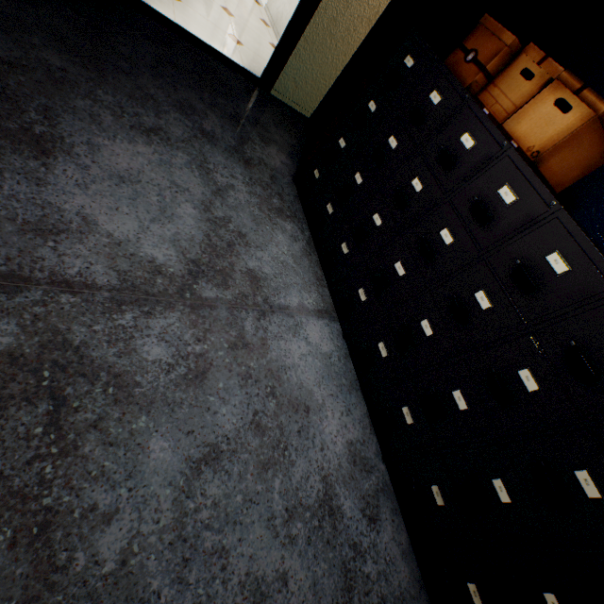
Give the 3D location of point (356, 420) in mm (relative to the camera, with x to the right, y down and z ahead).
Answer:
(326, 712, 1814)

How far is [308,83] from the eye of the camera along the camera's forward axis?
11.5 feet

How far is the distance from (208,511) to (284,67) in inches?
157

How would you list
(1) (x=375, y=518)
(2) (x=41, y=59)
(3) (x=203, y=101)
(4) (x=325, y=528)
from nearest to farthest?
(4) (x=325, y=528) → (1) (x=375, y=518) → (2) (x=41, y=59) → (3) (x=203, y=101)

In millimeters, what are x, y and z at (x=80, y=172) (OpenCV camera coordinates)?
(-1111, -652, 1517)

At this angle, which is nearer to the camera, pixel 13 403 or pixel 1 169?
pixel 13 403

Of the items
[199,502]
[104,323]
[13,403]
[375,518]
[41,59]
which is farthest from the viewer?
[41,59]

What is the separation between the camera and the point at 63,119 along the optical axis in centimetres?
161

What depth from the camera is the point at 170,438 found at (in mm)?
1182

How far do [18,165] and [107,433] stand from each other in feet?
4.09

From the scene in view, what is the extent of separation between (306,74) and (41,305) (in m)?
3.60

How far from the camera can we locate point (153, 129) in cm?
200

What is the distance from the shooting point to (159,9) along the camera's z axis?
288 centimetres

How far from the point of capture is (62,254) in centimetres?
128

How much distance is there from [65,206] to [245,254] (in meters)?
0.92

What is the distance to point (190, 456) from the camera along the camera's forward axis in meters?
1.19

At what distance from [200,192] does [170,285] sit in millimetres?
789

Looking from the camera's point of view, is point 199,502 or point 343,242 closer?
point 199,502

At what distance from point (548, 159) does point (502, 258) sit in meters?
0.50

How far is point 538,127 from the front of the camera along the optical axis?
1.40 metres

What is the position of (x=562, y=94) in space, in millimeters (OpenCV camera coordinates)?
(1160, -921, 1343)

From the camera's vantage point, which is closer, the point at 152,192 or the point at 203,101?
the point at 152,192

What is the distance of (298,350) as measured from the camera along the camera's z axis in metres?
1.81
